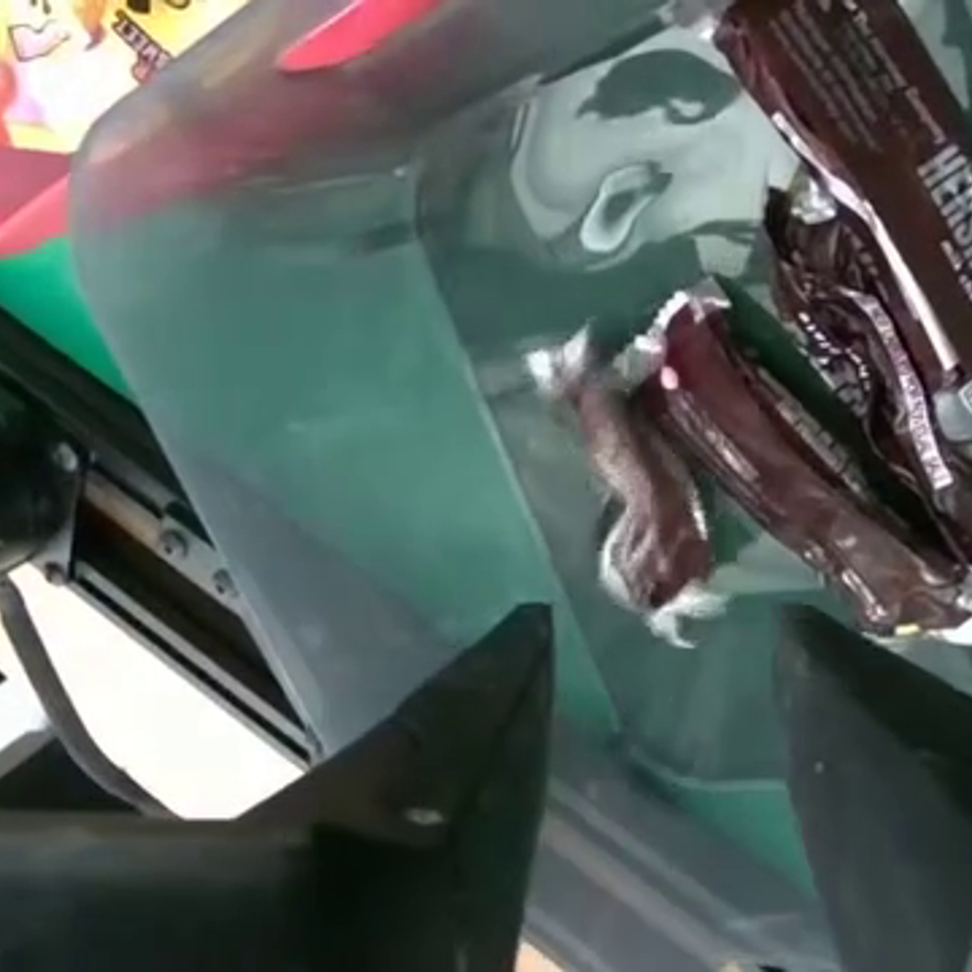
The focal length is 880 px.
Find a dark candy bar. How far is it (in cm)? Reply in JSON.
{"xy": [827, 55], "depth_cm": 13.5}
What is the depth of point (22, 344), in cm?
26.8
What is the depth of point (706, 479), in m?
0.19
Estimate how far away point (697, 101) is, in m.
0.17
